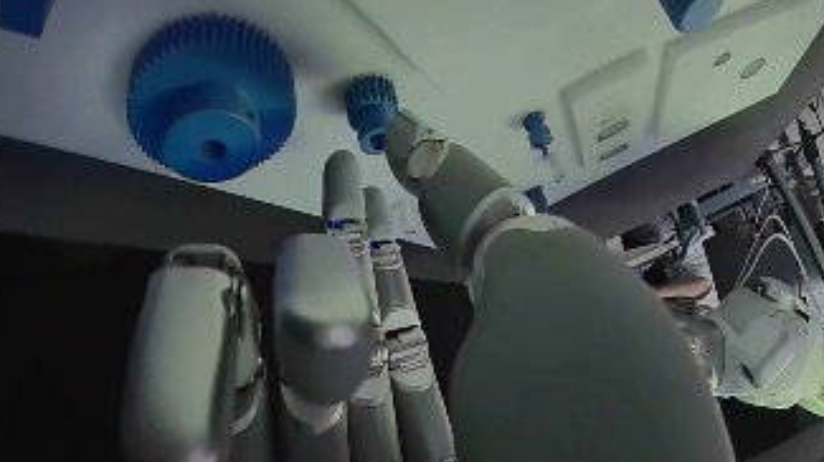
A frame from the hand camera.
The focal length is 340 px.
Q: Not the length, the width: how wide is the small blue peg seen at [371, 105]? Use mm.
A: 20 mm
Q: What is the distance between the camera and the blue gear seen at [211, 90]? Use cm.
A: 8.1 cm
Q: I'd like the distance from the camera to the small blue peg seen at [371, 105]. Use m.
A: 0.123 m
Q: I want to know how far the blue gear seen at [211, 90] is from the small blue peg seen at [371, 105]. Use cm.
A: 5.9 cm
